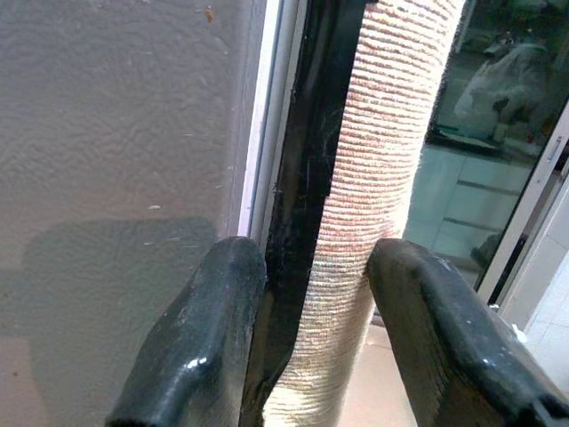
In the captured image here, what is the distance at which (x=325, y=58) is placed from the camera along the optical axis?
7.7cm

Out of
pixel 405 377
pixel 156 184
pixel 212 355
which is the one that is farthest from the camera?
pixel 156 184

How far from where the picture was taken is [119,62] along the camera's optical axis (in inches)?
3.90

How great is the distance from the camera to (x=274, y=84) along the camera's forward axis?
3.32 inches

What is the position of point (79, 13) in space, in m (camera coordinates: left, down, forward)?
(0.057, -0.055, 0.100)

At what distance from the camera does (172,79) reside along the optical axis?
98 millimetres

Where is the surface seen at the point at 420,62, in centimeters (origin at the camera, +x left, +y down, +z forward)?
(-3.1, -3.5, 8.4)

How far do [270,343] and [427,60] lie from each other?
0.275ft

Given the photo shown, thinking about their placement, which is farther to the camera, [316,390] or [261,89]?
[316,390]

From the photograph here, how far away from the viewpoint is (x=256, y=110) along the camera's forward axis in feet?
0.295

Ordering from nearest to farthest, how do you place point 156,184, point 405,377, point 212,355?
point 212,355
point 405,377
point 156,184

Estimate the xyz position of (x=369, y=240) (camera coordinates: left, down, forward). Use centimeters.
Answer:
(-2.2, 0.7, 9.7)

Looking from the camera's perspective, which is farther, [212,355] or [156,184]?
[156,184]

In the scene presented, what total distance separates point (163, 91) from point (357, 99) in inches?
2.13

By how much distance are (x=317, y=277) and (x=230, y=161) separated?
0.133 ft

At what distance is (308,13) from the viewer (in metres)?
0.077

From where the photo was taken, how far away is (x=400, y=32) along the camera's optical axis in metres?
0.078

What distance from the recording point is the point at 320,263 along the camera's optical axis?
0.098 m

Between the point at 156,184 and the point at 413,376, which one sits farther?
the point at 156,184

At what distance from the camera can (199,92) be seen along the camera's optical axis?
9.8 centimetres

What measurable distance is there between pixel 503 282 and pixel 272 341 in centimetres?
118.0

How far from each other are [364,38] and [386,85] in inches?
0.45

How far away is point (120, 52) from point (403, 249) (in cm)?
9.1
